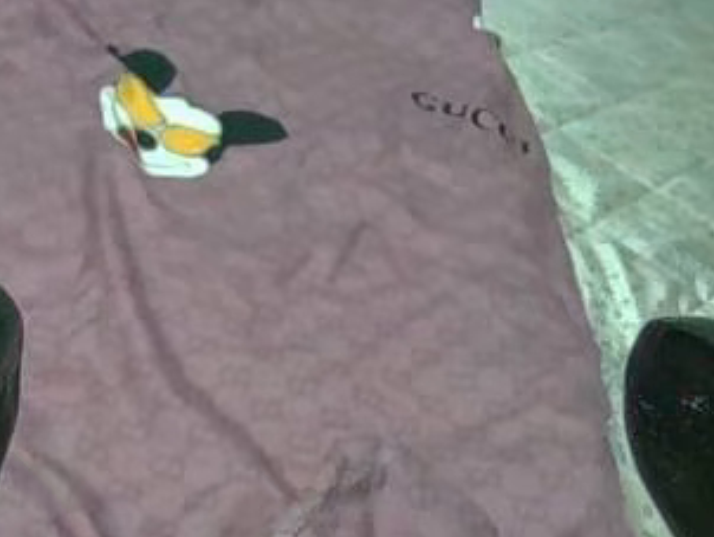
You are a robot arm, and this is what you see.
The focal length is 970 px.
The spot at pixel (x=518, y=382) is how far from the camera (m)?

Estimated at 0.528m.

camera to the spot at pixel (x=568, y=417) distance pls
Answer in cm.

51.4cm.

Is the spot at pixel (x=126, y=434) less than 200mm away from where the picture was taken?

no

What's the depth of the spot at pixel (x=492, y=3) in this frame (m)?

It's 0.970m away.

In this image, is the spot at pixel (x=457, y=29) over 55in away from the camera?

no

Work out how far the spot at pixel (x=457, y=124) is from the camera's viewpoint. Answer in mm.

723mm.

